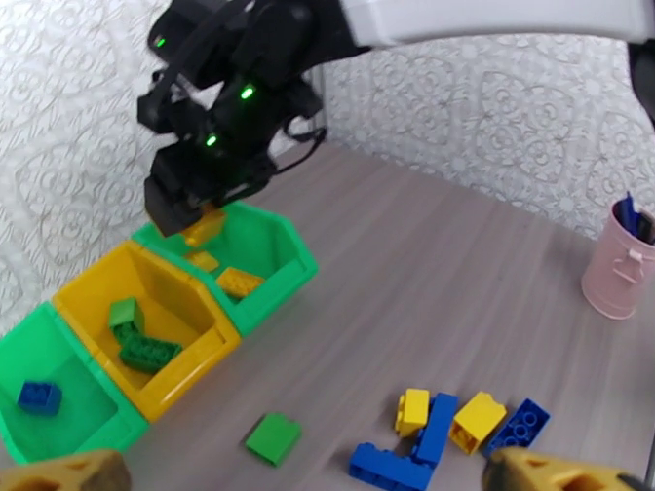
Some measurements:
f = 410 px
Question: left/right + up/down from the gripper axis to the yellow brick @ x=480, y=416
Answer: Move 15 centimetres right and 15 centimetres down.

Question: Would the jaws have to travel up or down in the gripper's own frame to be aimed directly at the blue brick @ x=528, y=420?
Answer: It's down.

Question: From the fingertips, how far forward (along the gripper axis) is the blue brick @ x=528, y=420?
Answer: About 15 centimetres along the axis.

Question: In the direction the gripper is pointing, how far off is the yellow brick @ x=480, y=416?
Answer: 15 centimetres in the pointing direction.

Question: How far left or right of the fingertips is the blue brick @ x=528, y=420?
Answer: For the blue brick @ x=528, y=420: 20 centimetres right.

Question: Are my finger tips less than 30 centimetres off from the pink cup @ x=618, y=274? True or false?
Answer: false

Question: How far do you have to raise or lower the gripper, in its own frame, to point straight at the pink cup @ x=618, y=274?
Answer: You'd move 7 centimetres down.

